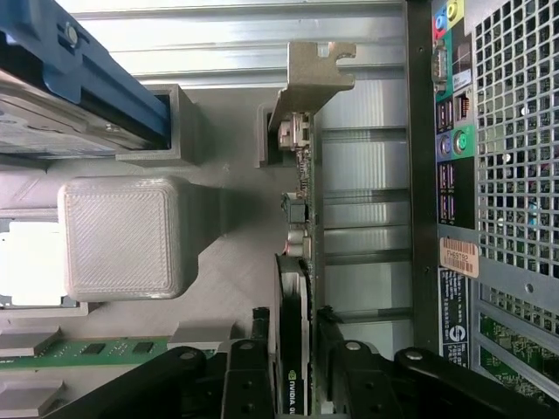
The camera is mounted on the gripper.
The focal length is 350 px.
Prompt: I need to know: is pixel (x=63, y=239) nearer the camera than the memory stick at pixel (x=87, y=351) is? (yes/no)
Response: Yes.

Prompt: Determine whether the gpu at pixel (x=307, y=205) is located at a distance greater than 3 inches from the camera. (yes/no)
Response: Yes.

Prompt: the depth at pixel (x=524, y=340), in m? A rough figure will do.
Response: 0.21 meters.

